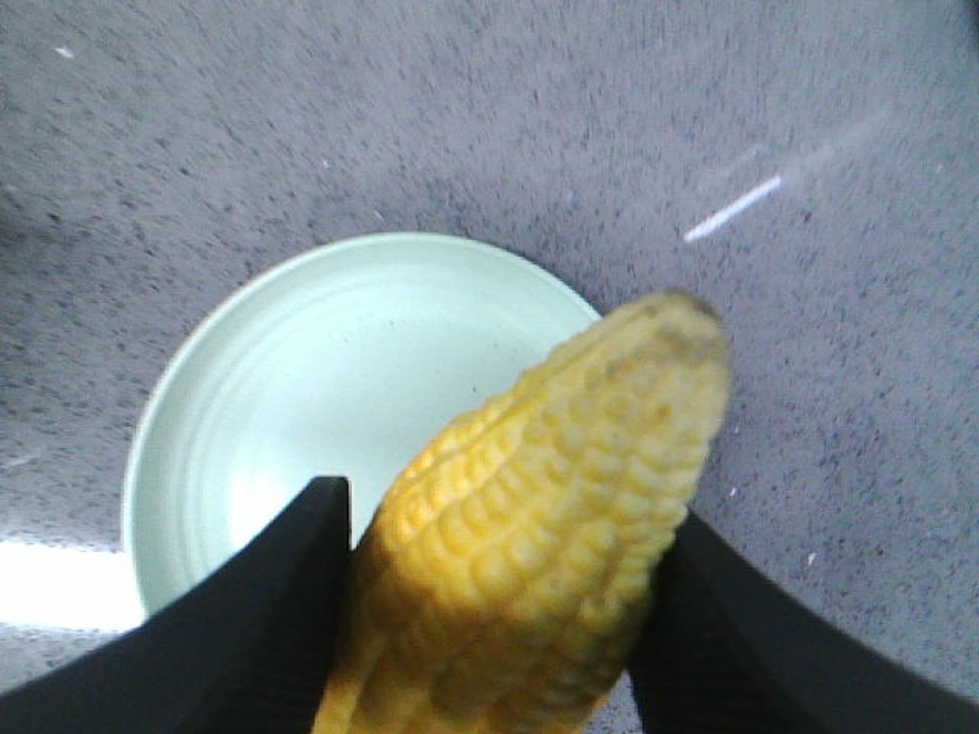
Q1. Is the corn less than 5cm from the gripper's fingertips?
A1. yep

